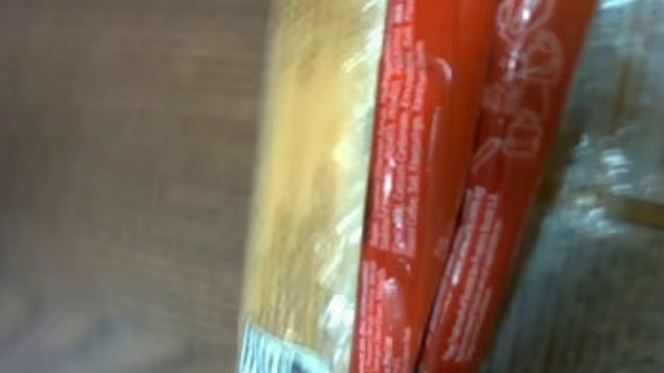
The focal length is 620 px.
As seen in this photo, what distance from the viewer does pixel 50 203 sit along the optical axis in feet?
0.627

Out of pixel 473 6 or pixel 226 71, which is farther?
pixel 226 71

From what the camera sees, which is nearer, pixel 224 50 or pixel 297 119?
pixel 297 119

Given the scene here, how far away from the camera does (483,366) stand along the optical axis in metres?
0.086

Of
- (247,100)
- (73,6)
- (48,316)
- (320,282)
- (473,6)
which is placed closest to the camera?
(473,6)

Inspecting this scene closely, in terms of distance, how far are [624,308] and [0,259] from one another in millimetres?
189

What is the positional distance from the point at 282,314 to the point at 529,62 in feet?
0.202

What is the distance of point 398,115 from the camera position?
8.6 centimetres

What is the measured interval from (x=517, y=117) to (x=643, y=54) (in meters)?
0.018

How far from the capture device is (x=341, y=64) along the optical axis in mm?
97

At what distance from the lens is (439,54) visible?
0.269 ft

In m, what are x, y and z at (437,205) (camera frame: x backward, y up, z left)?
(-0.085, -0.003, -0.015)

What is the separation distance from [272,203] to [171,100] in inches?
2.40

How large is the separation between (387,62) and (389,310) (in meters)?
0.036

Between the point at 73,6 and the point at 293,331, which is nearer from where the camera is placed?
the point at 293,331

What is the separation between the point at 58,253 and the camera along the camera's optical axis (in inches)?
7.54

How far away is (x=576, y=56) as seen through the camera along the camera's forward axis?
0.077 metres

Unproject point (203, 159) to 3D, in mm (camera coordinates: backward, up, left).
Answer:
(-158, 6, 30)

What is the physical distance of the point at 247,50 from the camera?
147 millimetres

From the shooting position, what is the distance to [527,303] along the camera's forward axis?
0.274 feet

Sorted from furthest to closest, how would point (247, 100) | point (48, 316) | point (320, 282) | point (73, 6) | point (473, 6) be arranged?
point (48, 316), point (73, 6), point (247, 100), point (320, 282), point (473, 6)

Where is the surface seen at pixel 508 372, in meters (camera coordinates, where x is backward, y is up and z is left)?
(-0.086, -0.027, -0.025)

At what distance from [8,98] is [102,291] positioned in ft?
0.208
